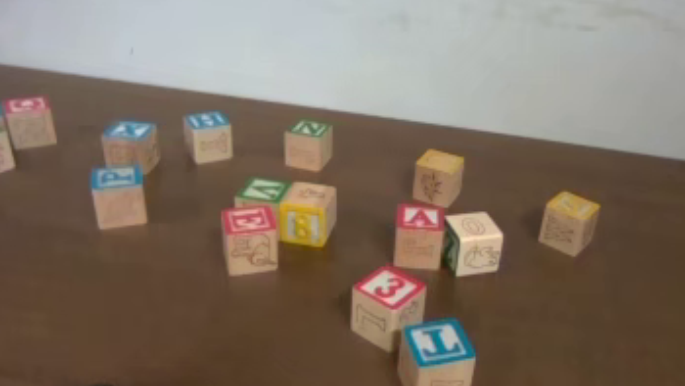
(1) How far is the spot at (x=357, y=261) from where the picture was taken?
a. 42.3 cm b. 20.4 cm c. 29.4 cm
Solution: a.
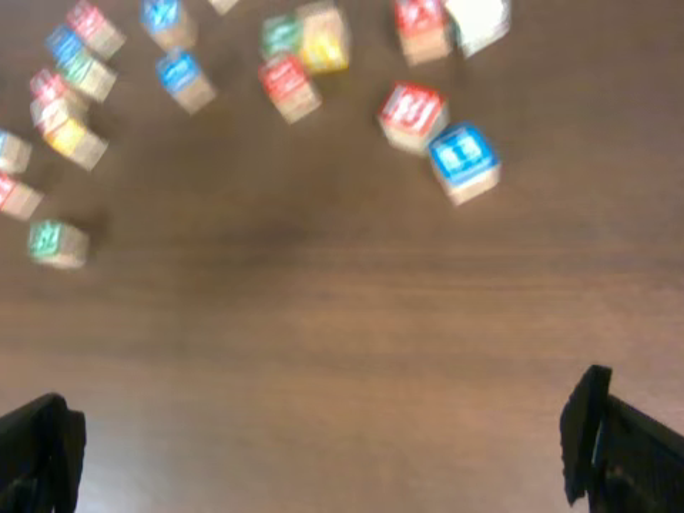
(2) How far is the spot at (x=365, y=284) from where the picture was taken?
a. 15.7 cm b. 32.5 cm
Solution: b.
